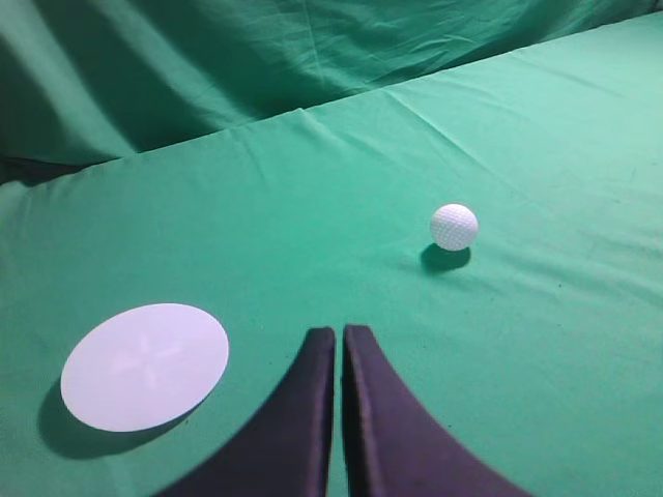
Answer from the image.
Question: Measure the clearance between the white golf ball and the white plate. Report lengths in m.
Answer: 0.186 metres.

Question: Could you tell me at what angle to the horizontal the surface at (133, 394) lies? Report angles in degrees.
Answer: 6°.

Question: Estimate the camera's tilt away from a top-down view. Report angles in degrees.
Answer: 53°.

